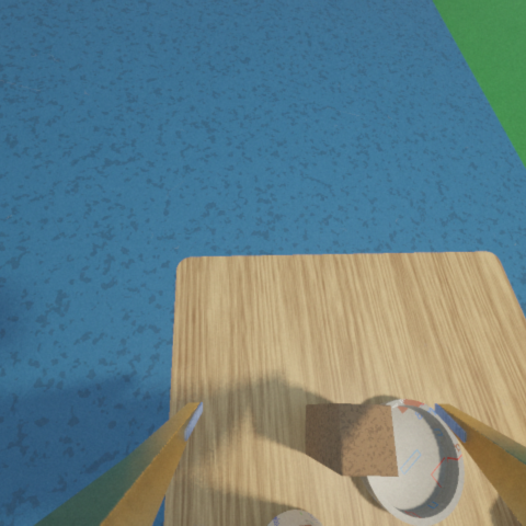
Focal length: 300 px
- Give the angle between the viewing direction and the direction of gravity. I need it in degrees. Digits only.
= 26
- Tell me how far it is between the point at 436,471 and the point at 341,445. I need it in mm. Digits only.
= 132
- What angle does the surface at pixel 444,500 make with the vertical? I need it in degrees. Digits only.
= 3
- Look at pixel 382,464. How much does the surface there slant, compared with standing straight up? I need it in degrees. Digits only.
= 90
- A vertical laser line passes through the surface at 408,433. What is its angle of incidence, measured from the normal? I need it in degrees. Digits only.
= 0
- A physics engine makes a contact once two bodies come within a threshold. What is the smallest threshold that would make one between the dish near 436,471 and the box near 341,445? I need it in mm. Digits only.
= 7
